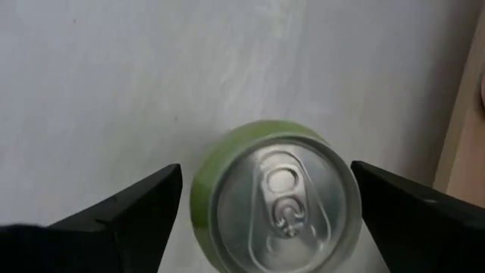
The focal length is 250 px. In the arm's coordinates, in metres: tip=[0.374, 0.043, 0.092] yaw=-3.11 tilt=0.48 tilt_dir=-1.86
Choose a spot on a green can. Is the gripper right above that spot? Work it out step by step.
Green can: pixel (275, 197)
Spot straight below the gripper: (264, 177)
Gap right in the image ≈ -0.003 m
Gap up in the image ≈ -0.004 m
Image right, in the arm's axes = (cos(yaw), sin(yaw)) = (cos(-3.11), sin(-3.11)) = (-1.000, -0.032)
Image up, in the arm's axes = (-sin(yaw), cos(yaw)) = (0.032, -1.000)
Move = gap right · image right + gap up · image up = -0.003 · (-1.000, -0.032) + (-0.004) · (0.032, -1.000) = (0.003, 0.004) m
Target = tip + move = (0.374, 0.043) + (0.003, 0.004) = (0.377, 0.047) m
Length of the move = √(0.003² + 0.004²) = 0.005 m
Lined up (within 0.02 m)? 0.005 < 0.02, so yes
